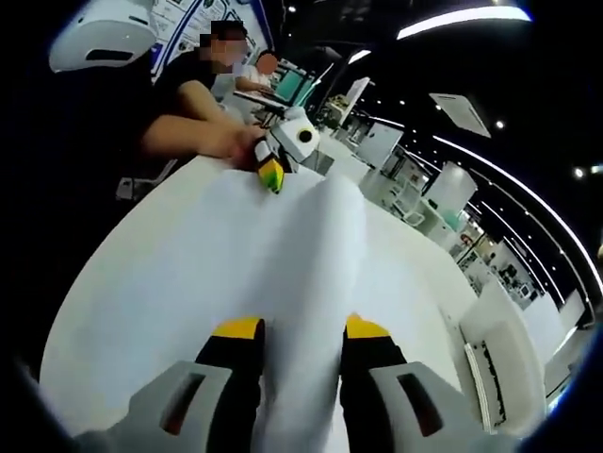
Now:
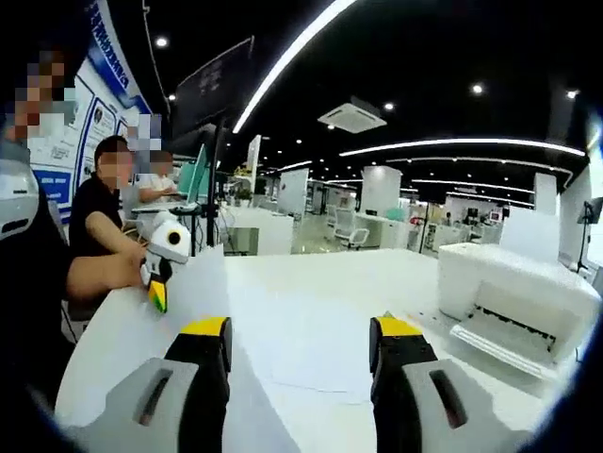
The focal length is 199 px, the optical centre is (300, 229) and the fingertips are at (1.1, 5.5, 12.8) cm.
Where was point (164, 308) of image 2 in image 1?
[278, 188]
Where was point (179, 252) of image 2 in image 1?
[301, 150]
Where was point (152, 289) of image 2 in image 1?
[269, 166]
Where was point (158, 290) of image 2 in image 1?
[278, 169]
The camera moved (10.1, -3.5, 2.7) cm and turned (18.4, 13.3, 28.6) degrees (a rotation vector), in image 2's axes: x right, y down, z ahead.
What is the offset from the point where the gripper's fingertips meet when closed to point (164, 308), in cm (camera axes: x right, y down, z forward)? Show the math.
Same point in image 1: (278, 188)
Lens distortion: too large to triangulate
Estimated depth ≈ 21.0 cm
Right of the camera ≈ -18.8 cm
Down from the camera ≈ 10.8 cm
Offset = (right, down, depth) - fingertips = (-18.8, 10.8, 21.0) - (1.1, 5.5, 12.8) = (-19.9, 5.3, 8.2) cm
Would closing now pinch that exact spot? no
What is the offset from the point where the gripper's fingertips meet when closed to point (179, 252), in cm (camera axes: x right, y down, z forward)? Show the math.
Same point in image 1: (301, 150)
Lens distortion: too large to triangulate
Estimated depth ≈ 28.9 cm
Right of the camera ≈ -20.5 cm
Down from the camera ≈ 3.9 cm
Offset = (right, down, depth) - fingertips = (-20.5, 3.9, 28.9) - (1.1, 5.5, 12.8) = (-21.6, -1.6, 16.1) cm
Would closing now pinch that exact spot? no
